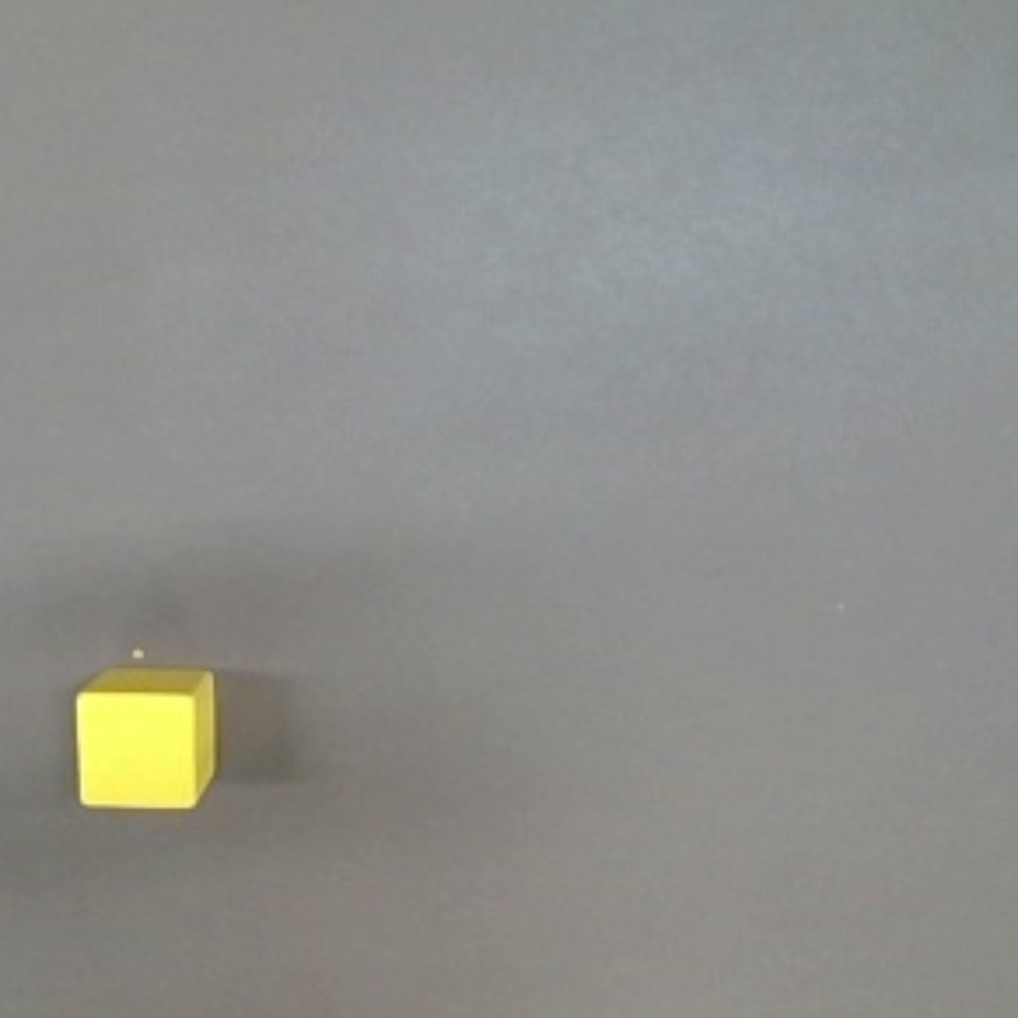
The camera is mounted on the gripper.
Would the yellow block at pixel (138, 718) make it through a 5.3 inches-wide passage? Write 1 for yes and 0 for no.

1

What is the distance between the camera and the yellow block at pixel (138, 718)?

55.3 centimetres

